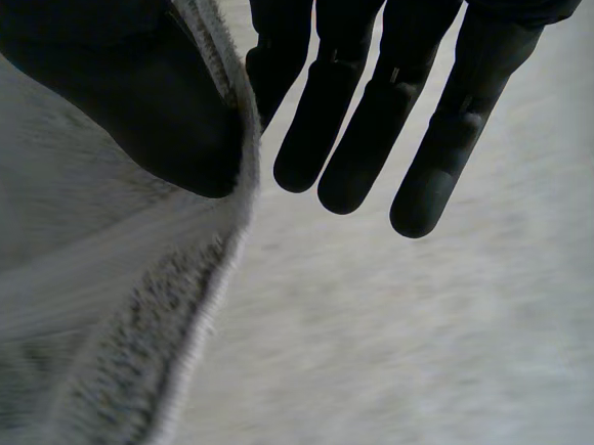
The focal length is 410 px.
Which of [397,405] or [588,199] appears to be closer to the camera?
[397,405]

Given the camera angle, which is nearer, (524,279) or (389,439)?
(389,439)

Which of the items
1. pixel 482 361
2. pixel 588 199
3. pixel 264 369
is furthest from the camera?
pixel 588 199

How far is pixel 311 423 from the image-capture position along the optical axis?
0.570 m

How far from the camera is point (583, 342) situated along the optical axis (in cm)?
77.6

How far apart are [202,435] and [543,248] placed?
0.684 m

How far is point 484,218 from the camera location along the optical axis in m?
0.734

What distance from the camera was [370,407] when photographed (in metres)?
0.606

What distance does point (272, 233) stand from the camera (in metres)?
0.588

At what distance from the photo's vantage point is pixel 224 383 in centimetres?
53.5

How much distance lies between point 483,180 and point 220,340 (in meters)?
0.544

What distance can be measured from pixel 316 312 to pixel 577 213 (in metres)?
0.596

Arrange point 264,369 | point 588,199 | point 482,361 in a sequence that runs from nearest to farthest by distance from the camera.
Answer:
point 264,369 < point 482,361 < point 588,199

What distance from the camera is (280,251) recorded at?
0.588 meters

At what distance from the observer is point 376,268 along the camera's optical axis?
64.2 centimetres

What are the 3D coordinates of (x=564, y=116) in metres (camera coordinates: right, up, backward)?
(0.553, 0.220, -0.837)

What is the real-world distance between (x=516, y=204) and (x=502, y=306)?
0.196 m

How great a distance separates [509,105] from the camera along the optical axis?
0.790 metres

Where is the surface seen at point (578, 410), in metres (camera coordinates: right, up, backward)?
(0.522, -0.351, -0.750)

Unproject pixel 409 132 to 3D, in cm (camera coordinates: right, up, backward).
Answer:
(19.5, 15.7, -70.6)

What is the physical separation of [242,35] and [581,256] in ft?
2.499

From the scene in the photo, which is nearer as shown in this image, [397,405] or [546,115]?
[397,405]

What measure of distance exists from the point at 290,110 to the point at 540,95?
547 mm
